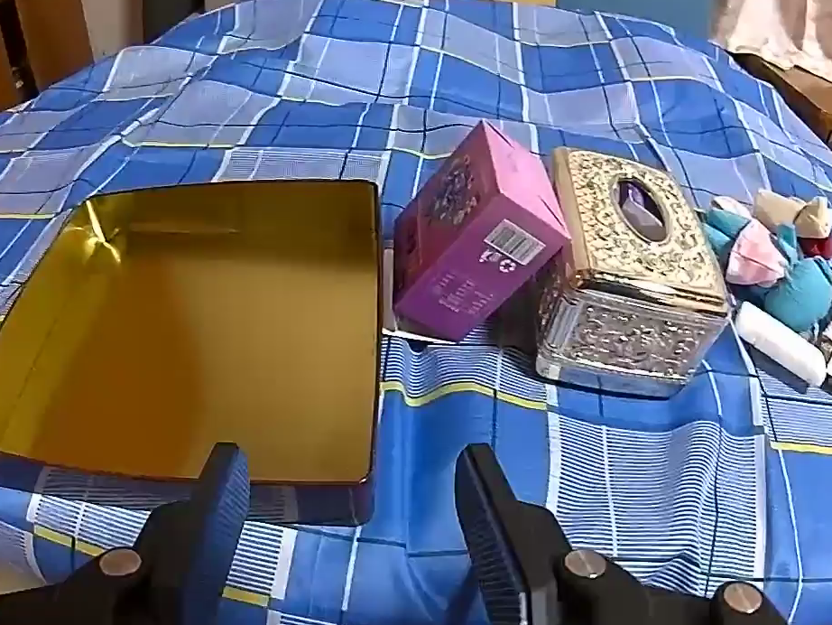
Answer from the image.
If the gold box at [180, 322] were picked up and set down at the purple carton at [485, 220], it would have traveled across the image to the right.
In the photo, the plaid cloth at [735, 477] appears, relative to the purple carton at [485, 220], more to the right.
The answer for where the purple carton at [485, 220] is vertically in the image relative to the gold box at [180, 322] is up.
